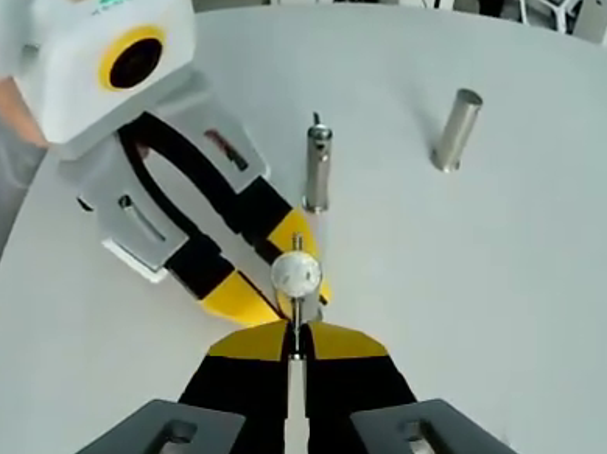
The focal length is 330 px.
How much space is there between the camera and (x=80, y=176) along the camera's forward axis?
0.11 metres

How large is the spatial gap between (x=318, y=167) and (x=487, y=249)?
5.08 inches

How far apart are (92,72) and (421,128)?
0.25 m

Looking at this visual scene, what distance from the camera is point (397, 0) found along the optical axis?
1.60 metres

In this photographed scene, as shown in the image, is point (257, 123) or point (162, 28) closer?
point (162, 28)

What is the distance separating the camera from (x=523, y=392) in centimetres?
14.5

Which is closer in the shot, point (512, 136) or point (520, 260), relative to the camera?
point (520, 260)

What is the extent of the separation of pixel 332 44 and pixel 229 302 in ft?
1.09

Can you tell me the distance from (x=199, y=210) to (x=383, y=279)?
0.13m

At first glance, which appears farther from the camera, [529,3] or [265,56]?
[529,3]

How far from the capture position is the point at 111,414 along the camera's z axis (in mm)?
138

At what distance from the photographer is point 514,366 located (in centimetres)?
15.6

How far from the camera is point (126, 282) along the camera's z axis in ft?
0.60

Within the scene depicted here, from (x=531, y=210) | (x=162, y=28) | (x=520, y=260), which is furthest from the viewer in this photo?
(x=531, y=210)

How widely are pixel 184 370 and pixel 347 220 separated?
13.5 cm

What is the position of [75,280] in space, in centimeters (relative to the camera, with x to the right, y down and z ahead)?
(-14.8, 4.2, 18.0)

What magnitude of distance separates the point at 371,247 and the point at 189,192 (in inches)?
5.12

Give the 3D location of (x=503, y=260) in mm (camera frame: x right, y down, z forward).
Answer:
(135, 27, 195)

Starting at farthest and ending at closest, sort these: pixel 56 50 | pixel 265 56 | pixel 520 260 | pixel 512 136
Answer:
1. pixel 265 56
2. pixel 512 136
3. pixel 520 260
4. pixel 56 50

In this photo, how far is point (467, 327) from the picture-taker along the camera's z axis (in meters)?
0.17

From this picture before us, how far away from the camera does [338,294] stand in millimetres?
185

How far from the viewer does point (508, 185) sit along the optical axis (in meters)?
0.23

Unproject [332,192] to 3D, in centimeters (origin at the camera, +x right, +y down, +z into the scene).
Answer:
(2.0, -2.4, 22.5)
